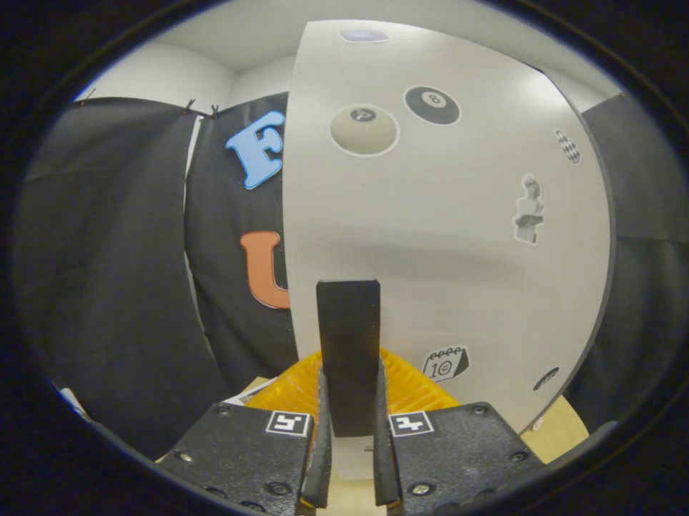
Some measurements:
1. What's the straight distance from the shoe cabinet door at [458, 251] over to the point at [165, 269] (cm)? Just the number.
105.8
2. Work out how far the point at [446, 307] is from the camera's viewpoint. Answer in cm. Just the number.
14.7
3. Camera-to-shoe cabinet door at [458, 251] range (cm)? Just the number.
14.3
